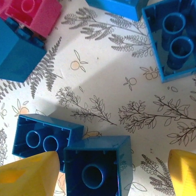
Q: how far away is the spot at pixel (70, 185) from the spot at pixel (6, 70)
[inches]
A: 4.0 inches.
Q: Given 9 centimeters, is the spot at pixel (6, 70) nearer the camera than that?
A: No.
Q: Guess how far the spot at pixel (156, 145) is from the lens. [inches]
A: 4.4 inches.
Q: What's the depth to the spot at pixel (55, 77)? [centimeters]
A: 14.6 centimeters.
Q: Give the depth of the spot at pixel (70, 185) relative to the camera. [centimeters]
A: 9.1 centimeters.
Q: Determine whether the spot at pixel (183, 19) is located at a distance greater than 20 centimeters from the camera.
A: No.
